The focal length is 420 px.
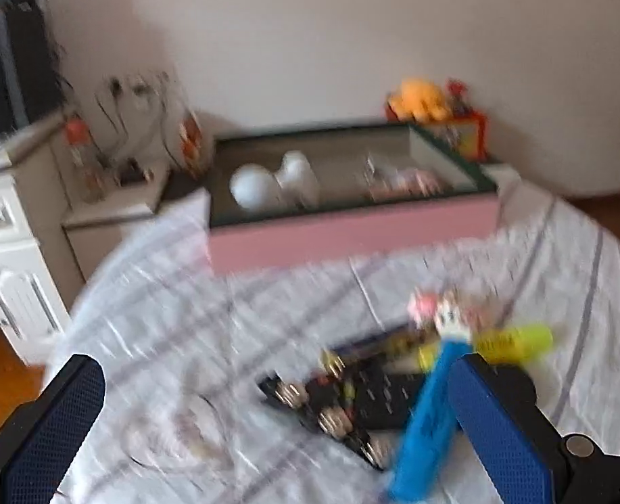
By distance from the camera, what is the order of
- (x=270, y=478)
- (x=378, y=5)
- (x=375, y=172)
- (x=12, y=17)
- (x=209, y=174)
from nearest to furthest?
(x=270, y=478) < (x=209, y=174) < (x=375, y=172) < (x=12, y=17) < (x=378, y=5)

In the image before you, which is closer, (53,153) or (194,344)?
(194,344)

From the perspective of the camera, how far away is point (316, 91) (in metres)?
1.364

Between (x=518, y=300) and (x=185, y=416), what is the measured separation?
267mm

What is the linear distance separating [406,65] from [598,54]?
103.4 cm

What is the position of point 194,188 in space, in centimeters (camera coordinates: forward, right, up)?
(125.9, -36.0, 19.8)

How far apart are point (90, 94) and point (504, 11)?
61.52 inches

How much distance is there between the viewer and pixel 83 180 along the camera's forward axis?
1.109 meters

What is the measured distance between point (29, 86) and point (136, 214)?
508 mm

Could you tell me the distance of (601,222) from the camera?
1754 millimetres

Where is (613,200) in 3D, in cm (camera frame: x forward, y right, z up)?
(189.6, 173.6, 26.8)

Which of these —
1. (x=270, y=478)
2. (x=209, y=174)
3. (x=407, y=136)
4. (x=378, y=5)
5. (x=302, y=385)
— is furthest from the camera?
(x=378, y=5)

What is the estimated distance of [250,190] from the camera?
37.1 centimetres

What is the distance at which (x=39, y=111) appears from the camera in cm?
99.4

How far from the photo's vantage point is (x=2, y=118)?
89.2 centimetres

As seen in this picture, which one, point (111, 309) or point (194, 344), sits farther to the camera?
point (111, 309)

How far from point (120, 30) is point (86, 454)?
4.391 feet

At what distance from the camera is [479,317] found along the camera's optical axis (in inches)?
10.97

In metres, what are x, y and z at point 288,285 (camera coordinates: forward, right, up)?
(0.347, -0.018, -0.028)

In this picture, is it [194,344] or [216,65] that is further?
[216,65]

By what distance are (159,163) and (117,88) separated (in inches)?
11.99

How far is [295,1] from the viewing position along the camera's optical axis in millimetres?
1186

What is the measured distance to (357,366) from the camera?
10.12 inches
